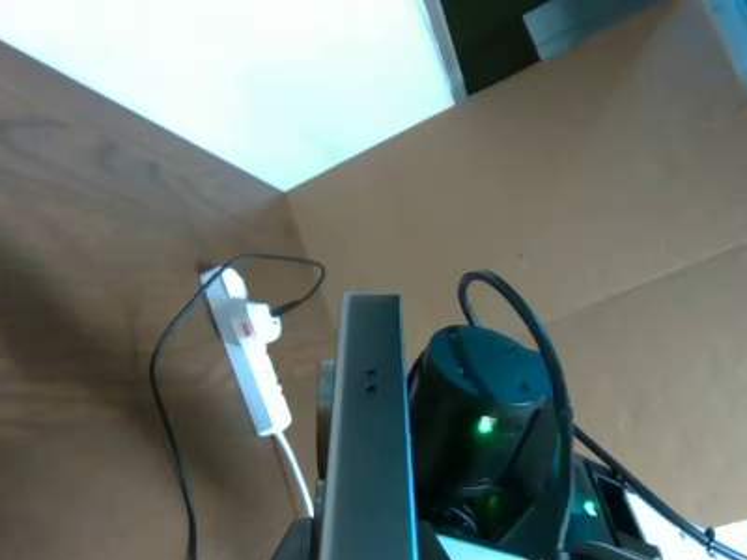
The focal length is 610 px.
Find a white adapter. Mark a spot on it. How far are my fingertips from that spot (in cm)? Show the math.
Where the fingertips would meet: pixel (373, 551), depth ≈ 9.5 cm
White adapter: pixel (251, 327), depth ≈ 69.6 cm
Forward = object depth - fingertip depth = 69.6 - 9.5 = 60.1 cm
Right of the fingertips ≈ -14.6 cm
Down from the fingertips ≈ -4.4 cm
Total distance = √(forward² + right² + down²) = √(60.1² + (-14.6)² + (-4.4)²) = 62.0 cm
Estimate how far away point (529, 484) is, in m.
0.272
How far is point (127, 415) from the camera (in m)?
0.511
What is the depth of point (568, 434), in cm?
26.5
